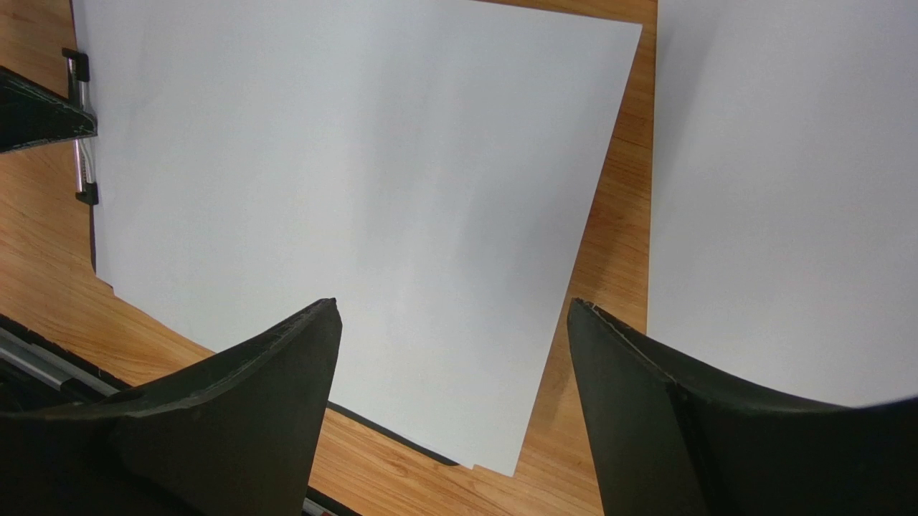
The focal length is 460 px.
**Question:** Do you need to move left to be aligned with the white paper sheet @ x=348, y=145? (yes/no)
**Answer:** yes

